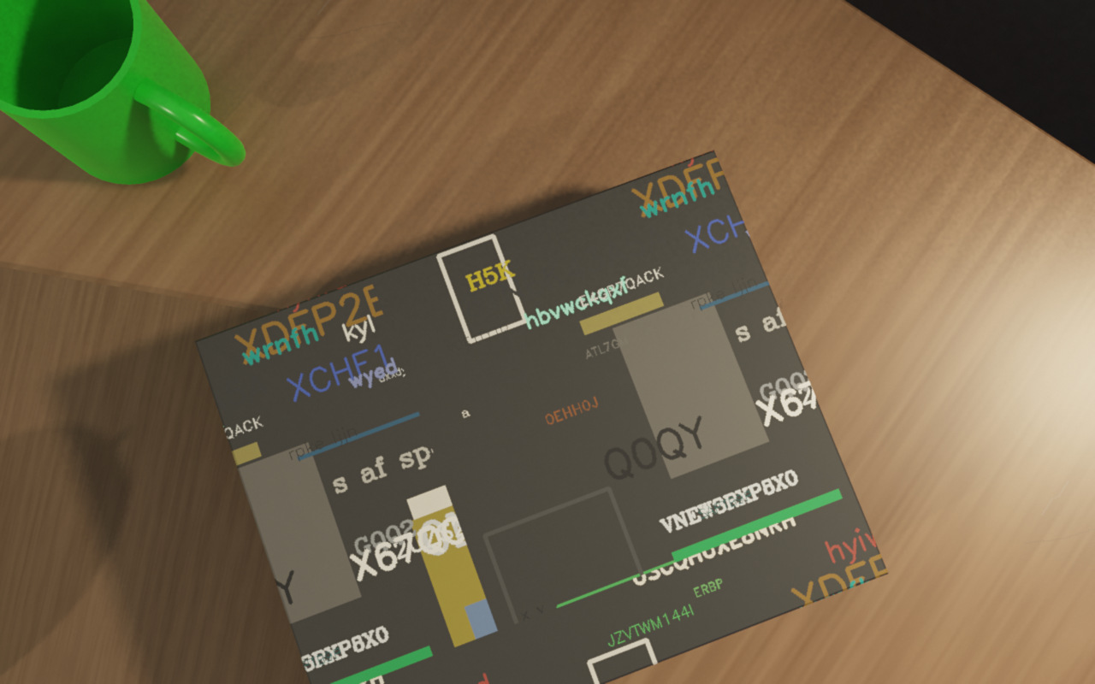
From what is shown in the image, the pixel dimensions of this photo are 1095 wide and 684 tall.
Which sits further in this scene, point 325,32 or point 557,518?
point 325,32

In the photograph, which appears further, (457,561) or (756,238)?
(756,238)

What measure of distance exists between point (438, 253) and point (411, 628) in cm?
13.9

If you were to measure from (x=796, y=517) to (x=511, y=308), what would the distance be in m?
0.130

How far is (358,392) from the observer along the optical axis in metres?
0.435

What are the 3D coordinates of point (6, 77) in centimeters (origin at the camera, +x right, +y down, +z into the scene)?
(-21.5, -10.5, 46.4)

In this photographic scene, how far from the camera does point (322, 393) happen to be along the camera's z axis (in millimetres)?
435

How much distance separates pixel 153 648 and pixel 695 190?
28.8 centimetres

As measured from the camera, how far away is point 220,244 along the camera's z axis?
0.508 meters

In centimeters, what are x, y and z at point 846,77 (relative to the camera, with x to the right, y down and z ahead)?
(13.2, -11.7, 51.7)

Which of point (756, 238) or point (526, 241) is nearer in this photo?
point (526, 241)

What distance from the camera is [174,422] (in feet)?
1.624

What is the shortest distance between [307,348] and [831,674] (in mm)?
250

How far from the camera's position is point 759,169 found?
51.1 cm

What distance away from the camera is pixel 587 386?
434mm

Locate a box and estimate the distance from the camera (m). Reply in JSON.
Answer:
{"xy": [541, 449], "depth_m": 0.431}

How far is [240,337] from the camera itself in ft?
1.437

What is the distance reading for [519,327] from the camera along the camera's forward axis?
438 mm
